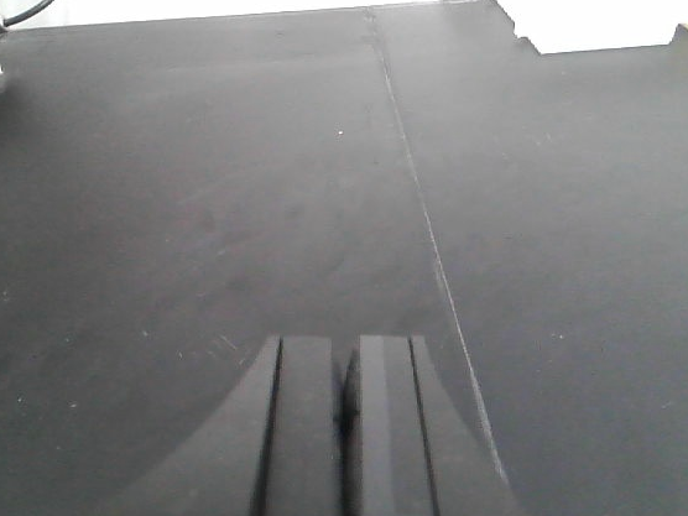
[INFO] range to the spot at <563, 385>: 281 millimetres
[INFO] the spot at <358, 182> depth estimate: 430 millimetres
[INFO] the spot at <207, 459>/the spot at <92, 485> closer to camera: The spot at <207, 459>
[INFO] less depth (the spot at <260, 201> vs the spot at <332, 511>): The spot at <332, 511>
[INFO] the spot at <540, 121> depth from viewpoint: 481 millimetres
